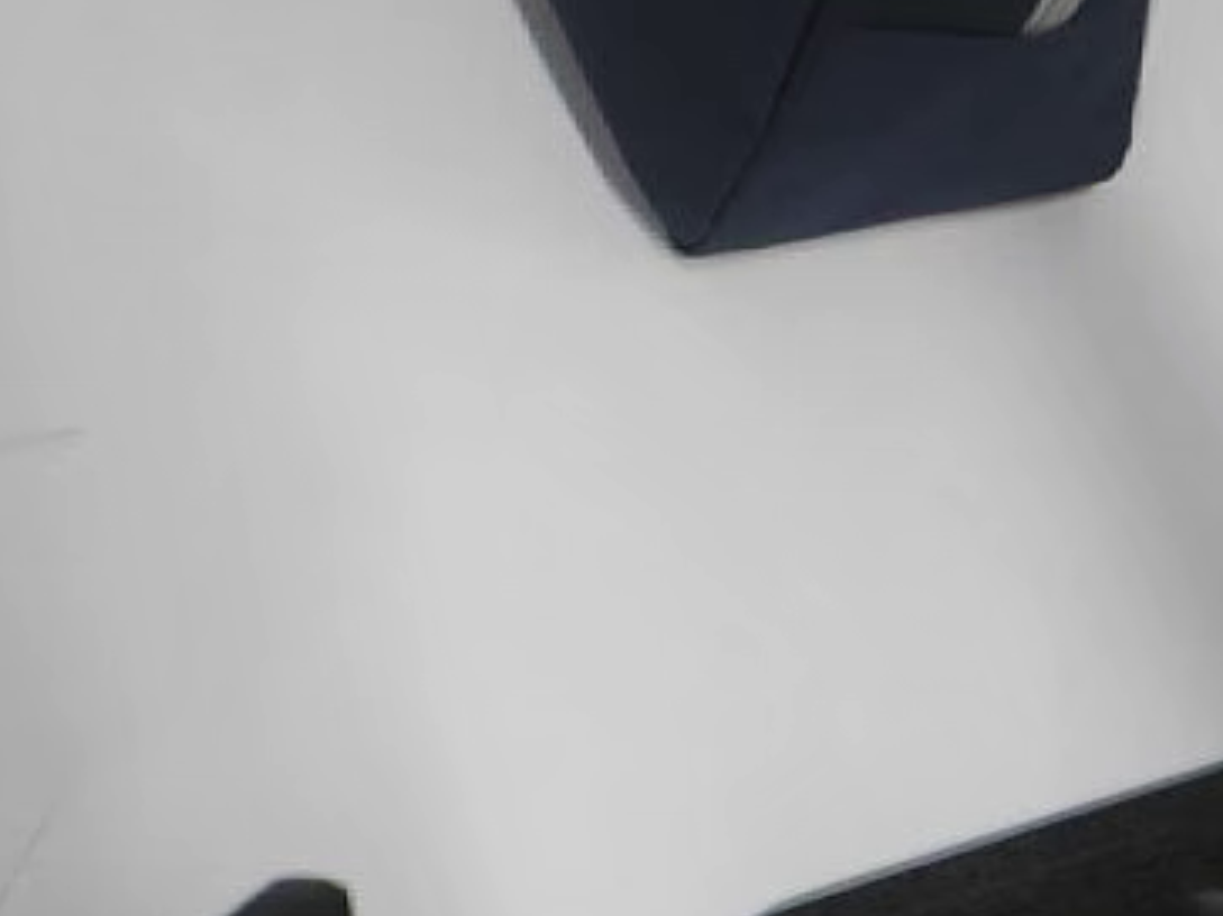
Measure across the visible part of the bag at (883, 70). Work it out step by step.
Physical size: about 15.6 cm
Opposite edges: (550, 70), (1140, 70)
Size in the image = 1140 - 550 = 590 px
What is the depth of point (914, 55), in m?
0.377
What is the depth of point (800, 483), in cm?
41.8
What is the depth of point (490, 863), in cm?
36.7
